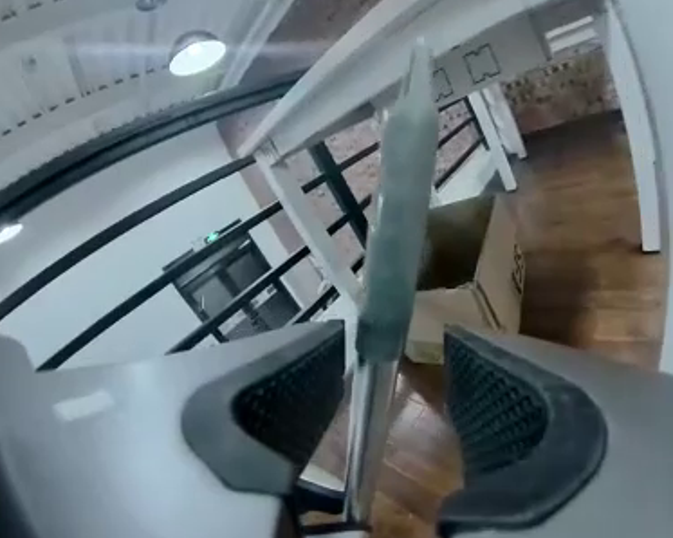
Compare the depth of the surface at (208, 235) and the surface at (455, 27). Which is farther? Answer: the surface at (208, 235)
Let me know the depth of the surface at (524, 291). Answer: ~738 millimetres
Work out how far the surface at (217, 230) is from the camera's viewpoint. Answer: ~5765 millimetres
What depth does the camera see the surface at (197, 318) at? Answer: ~5526 millimetres
What is the direct line distance between the surface at (197, 318) and the surface at (208, 235)? Answer: ~1666 millimetres
Range to the surface at (473, 83)? Answer: ~457 millimetres
Estimate the true distance between the surface at (473, 83) and the surface at (217, 230). Answer: ~6025 millimetres
